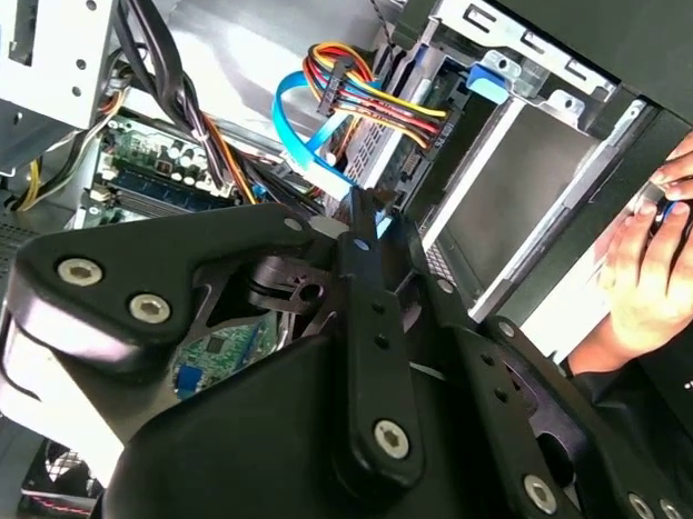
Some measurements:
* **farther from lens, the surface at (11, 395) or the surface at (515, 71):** The surface at (515, 71)
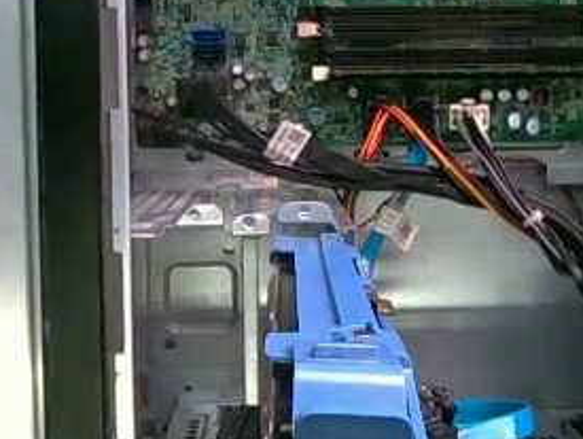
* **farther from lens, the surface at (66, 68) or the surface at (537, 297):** The surface at (537, 297)
